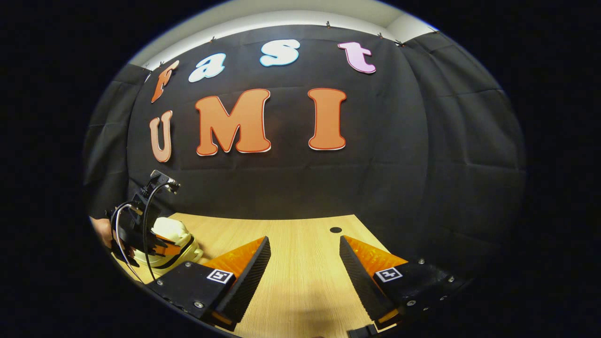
Estimate the real-world distance between the bare table @ <300, 281> and the point at <274, 87>. Answer in a sentence.
=> In the real scene, the bare table @ <300, 281> and the point at <274, 87> are separated by 77.6 cm, point to point.
Tell me the distance from the viewpoint to the point at <196, 197>. Answer in a sentence.
=> The point at <196, 197> lies at roughly 62.2 cm from the camera.
The bare table @ <300, 281> or the point at <332, 214>: which one is farther away from the camera? Answer in a sentence.
=> Ranking the bare table @ <300, 281> and the point at <332, 214> by depth, the farther comes out as the point at <332, 214>.
Work out how far the point at <227, 268> is from the camera's viewpoint. Answer in a sentence.
=> The picture puts the point at <227, 268> at a depth of 7.8 cm.
Along the viewing direction, how far away is the point at <302, 102>? Answer in a sentence.
=> From the lens, the point at <302, 102> is about 55.0 cm away.
Depth to the point at <274, 87>, please. Answer in a sentence.
=> From where the picture was taken, the point at <274, 87> is about 52.3 cm away.
For this image, determine the depth of the point at <295, 182>. Answer in a sentence.
=> The picture puts the point at <295, 182> at a depth of 64.1 cm.
Tell me the distance from the viewpoint to the point at <381, 221>. Answer in a sentence.
=> From the viewpoint of this photo, the point at <381, 221> is 72.6 cm away.
